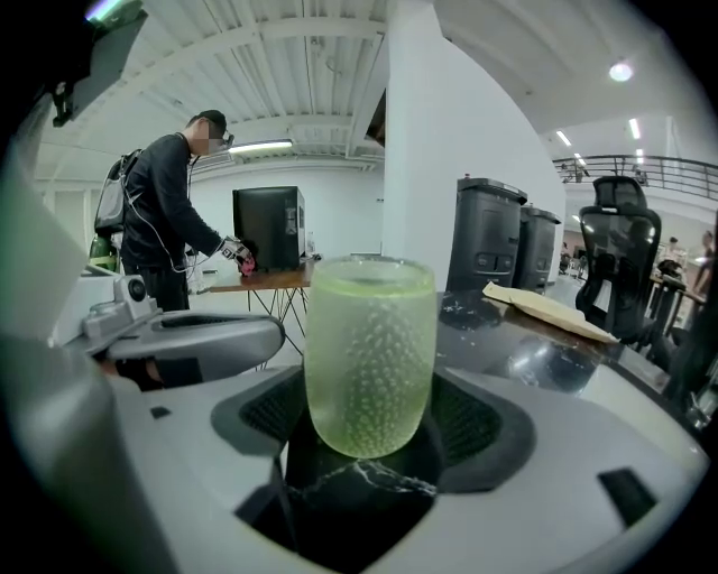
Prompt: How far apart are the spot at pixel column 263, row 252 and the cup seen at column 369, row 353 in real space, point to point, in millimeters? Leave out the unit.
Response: 1029

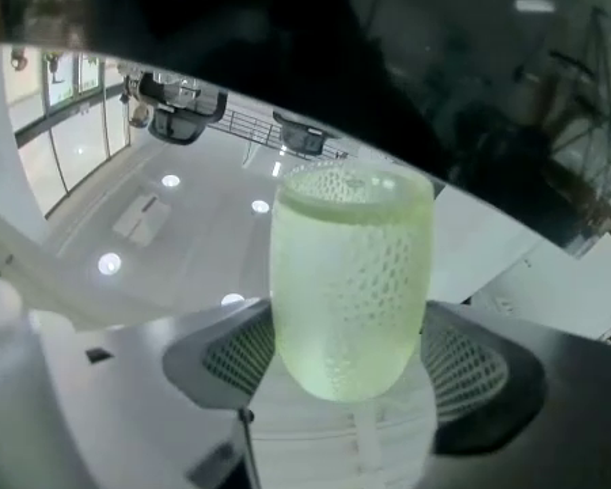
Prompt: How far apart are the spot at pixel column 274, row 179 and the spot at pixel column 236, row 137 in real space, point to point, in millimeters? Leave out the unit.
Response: 1838

